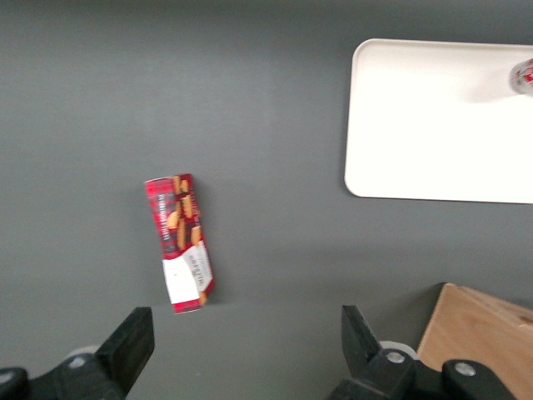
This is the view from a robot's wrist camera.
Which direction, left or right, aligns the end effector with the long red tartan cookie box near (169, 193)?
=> Left.
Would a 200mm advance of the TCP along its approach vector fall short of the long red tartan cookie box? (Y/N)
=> Y.
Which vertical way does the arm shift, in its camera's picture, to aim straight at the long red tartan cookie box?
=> Up.
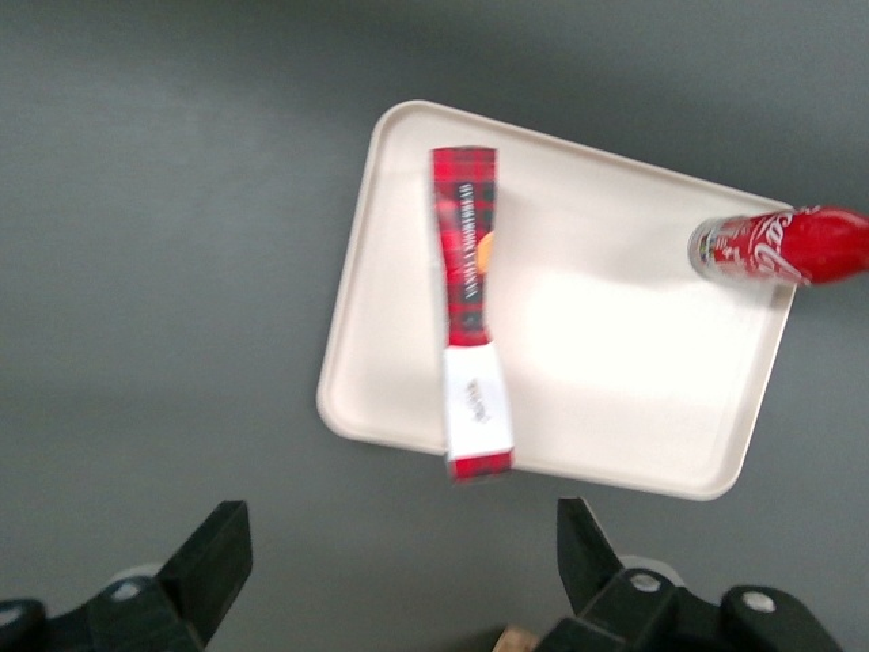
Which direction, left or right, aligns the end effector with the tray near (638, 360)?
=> Right.
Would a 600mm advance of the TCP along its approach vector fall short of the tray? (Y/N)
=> N.
